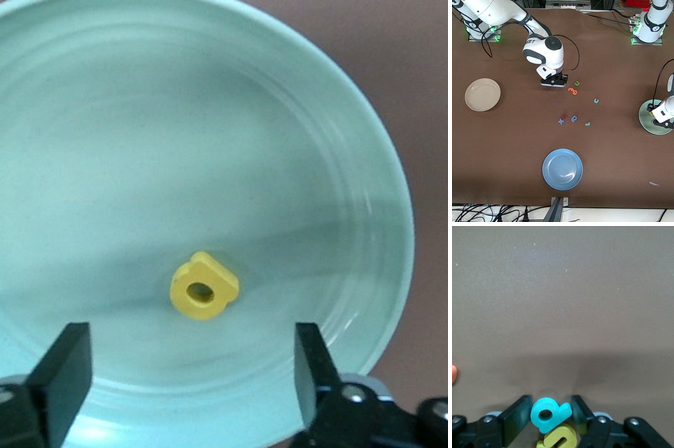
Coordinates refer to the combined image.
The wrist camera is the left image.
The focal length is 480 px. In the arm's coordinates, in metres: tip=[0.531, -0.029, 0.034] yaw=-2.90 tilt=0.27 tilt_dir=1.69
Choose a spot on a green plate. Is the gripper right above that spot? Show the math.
Green plate: at (9, 169)
Spot straight below the gripper: (199, 285)
Gap right in the picture: about -0.073 m
Gap up in the picture: about 0.050 m
Picture right, in the arm's axes = (cos(yaw), sin(yaw)) = (cos(-2.90), sin(-2.90)) = (-0.971, -0.239)
Picture up, in the arm's axes = (-sin(yaw), cos(yaw)) = (0.239, -0.971)
Move = gap right * picture right + gap up * picture up = -0.073 * (-0.971, -0.239) + 0.050 * (0.239, -0.971) = (0.083, -0.031) m
New position = tip + move = (0.531, -0.029) + (0.083, -0.031) = (0.614, -0.060) m
Length of the move = sqrt(0.083^2 + (-0.031)^2) = 0.089 m
Lined up (within 0.02 m)? 0.089 >= 0.02, so no
